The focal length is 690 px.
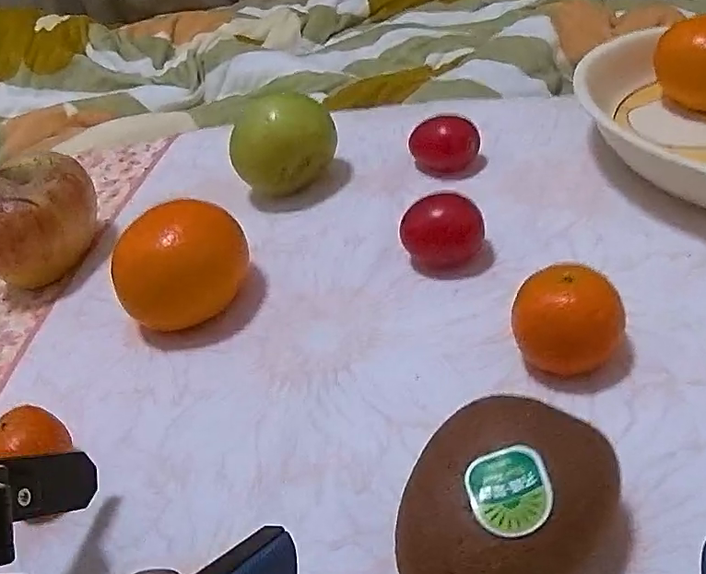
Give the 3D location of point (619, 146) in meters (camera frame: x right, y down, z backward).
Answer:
(0.112, -0.063, -0.279)

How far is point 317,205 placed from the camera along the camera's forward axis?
1.108ft

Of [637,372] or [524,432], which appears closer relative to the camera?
[524,432]

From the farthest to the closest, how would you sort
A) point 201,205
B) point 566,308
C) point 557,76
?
point 557,76
point 201,205
point 566,308

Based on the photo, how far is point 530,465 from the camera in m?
0.134

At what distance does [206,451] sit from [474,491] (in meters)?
0.122

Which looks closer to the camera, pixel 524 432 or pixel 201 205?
pixel 524 432

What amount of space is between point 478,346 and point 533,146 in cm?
14.8

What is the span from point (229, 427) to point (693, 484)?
15.4 centimetres

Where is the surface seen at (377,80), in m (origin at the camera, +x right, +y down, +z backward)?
(0.023, -0.264, -0.859)

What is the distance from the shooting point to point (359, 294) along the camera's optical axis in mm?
276

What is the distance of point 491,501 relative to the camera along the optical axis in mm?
134

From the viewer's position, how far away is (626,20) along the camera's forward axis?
0.870 meters

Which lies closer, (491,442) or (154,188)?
(491,442)

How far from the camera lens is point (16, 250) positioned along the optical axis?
0.315 m

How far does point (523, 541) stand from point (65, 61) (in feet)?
3.910

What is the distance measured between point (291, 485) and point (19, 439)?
10.0cm

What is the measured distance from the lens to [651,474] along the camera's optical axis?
0.598 ft

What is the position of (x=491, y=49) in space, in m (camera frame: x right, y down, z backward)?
(0.161, -0.300, -0.816)

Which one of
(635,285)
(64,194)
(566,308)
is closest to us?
(566,308)

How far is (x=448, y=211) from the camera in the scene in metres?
0.268

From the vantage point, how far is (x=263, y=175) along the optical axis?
1.095 ft
